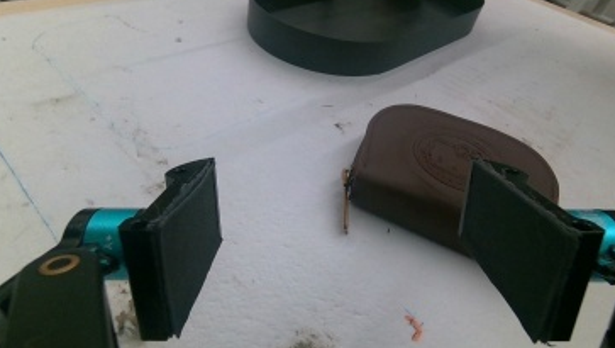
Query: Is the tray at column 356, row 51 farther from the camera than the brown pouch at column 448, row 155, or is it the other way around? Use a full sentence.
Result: Looking at the tray at column 356, row 51 and the brown pouch at column 448, row 155, the one further back is the tray.
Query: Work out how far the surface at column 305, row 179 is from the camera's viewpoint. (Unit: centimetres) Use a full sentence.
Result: The depth of the surface at column 305, row 179 is 21.3 cm.
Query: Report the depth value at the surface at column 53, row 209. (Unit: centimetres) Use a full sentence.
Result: The depth of the surface at column 53, row 209 is 17.3 cm.
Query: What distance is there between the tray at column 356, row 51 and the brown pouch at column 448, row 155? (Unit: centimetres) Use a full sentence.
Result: The segment joining the tray at column 356, row 51 and the brown pouch at column 448, row 155 has a length of 12.6 cm.
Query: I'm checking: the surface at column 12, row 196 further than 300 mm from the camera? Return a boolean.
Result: False
